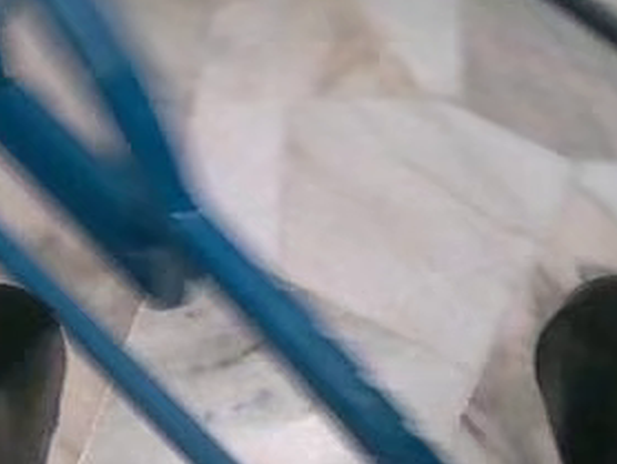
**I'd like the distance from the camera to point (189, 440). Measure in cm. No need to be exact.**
Close to 19 centimeters.

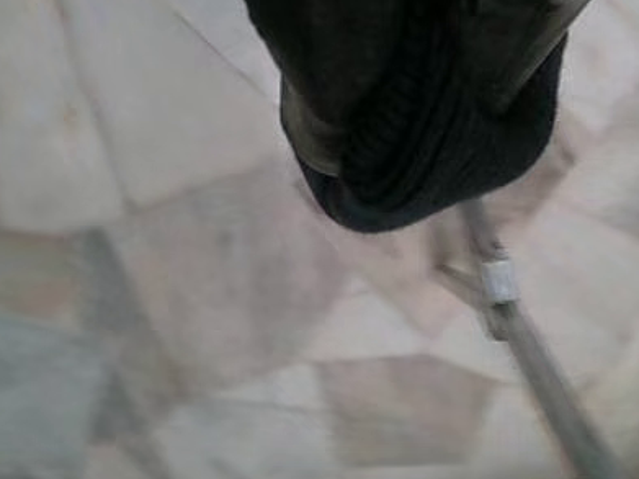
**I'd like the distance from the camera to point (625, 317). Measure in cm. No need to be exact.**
Close to 96 centimeters.

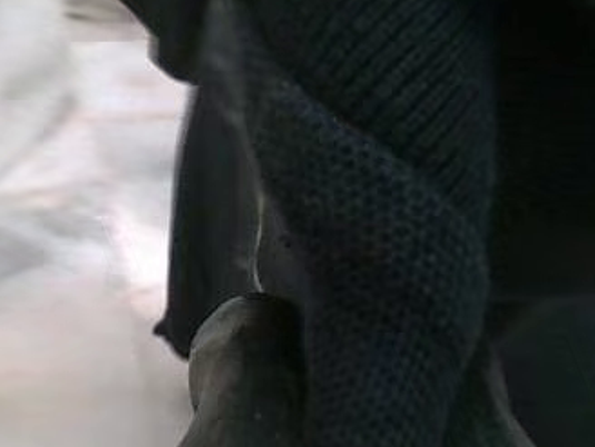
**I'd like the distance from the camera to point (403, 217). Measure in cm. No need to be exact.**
Close to 6 centimeters.

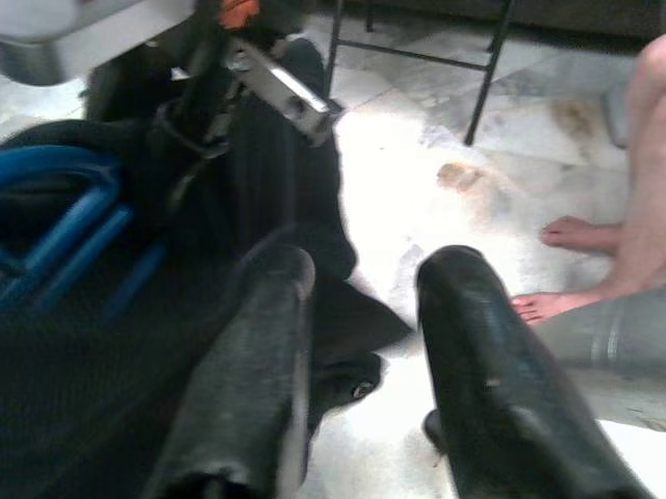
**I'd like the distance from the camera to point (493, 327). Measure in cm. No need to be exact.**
Close to 7 centimeters.

